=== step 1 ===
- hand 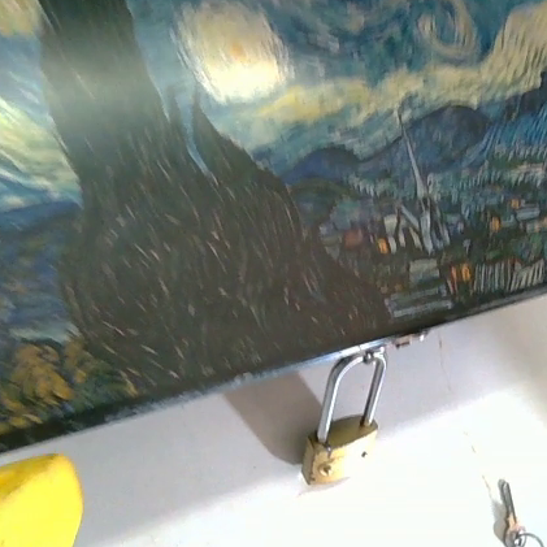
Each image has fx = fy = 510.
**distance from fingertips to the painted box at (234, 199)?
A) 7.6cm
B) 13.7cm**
A

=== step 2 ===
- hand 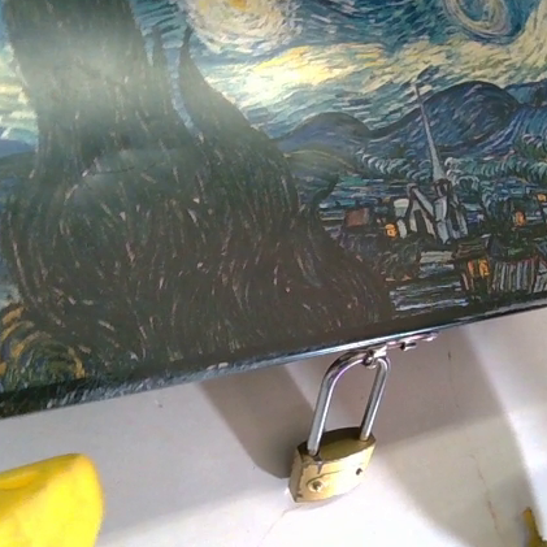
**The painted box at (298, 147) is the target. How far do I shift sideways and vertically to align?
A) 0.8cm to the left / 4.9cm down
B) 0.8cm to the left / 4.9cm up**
B

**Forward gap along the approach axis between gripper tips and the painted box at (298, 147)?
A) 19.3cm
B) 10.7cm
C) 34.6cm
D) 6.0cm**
D

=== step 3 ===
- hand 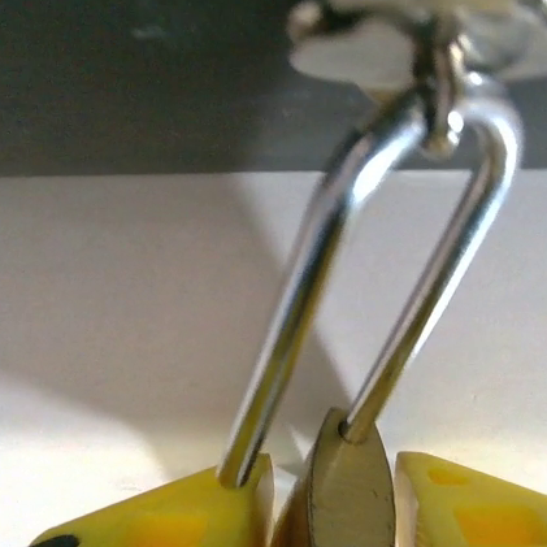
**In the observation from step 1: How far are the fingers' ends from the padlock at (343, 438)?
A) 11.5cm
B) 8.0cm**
A

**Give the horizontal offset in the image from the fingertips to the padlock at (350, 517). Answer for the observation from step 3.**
0.2cm to the right

